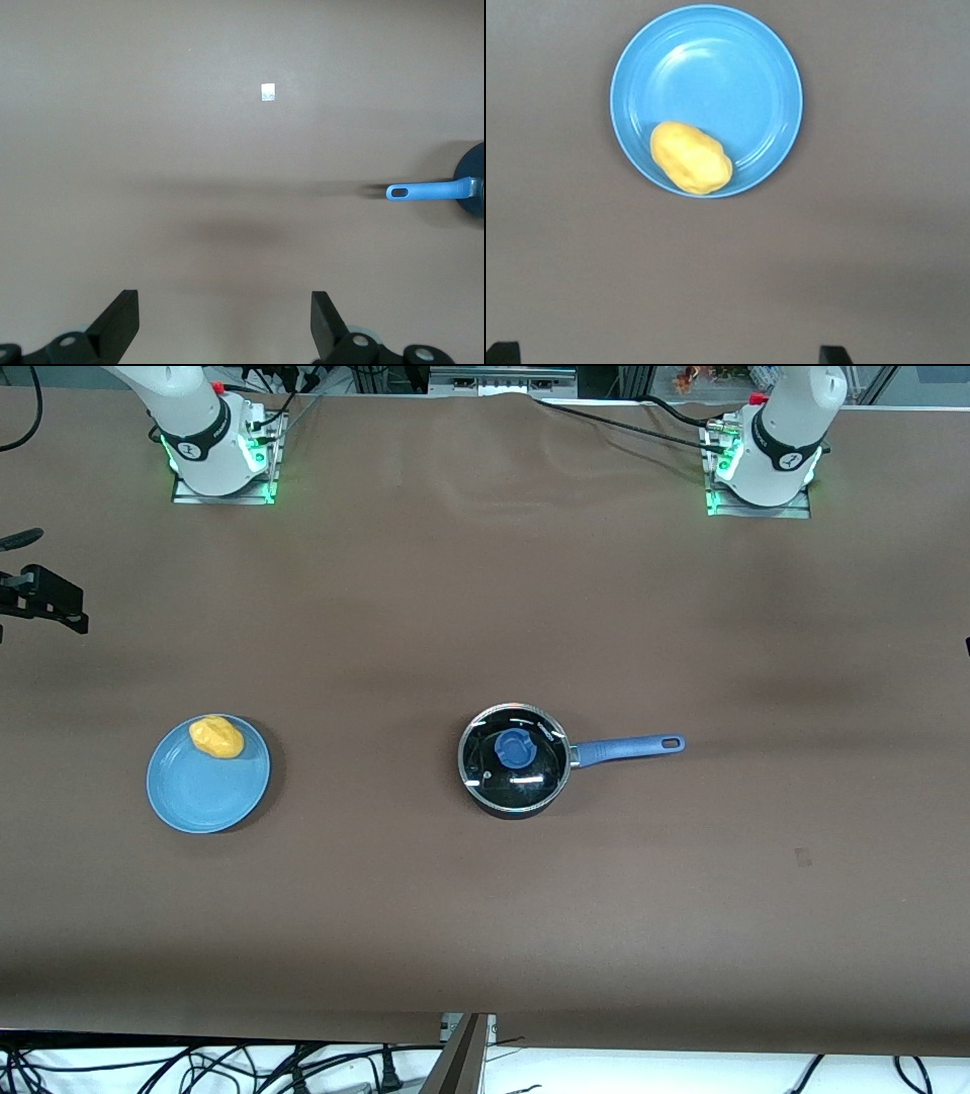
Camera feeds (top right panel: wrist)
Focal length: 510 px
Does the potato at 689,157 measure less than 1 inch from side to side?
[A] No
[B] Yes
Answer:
A
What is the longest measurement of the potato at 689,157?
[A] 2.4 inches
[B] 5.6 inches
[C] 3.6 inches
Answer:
C
